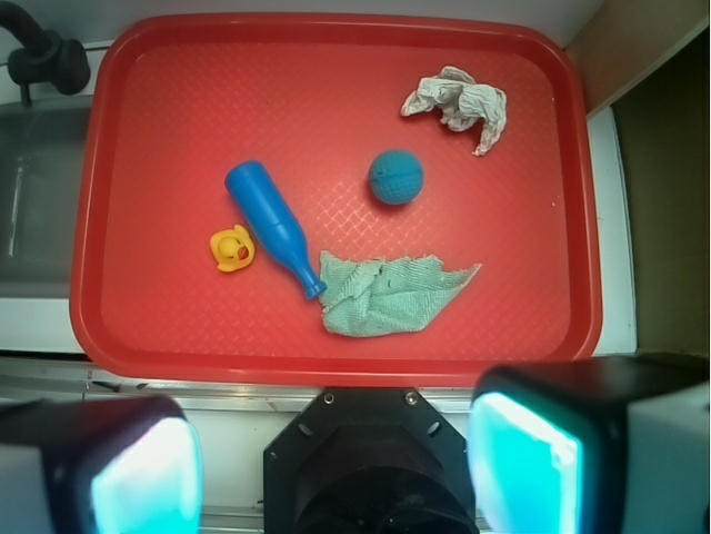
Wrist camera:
If the robot picked up the blue bottle, it would carry it to the green cloth at pixel (389,294) by moving it to the right in the frame.
direction to move the red tray at pixel (199,101) to reach the green cloth at pixel (389,294), left or right: right
In this photo, the way the blue knitted ball must go, left or right, to reach the dark faucet is left.
For the blue knitted ball to get to the yellow duck, it must be dragged across the image to the left.
For the dark faucet versus the blue knitted ball in the camera frame, the vertical direction is up.
The way the red tray at pixel (199,101) must go, vertically in the frame, to land at the green cloth at pixel (389,294) is down.
Considering only the image's vertical axis, the way the red tray at pixel (199,101) lies from the blue bottle is up.
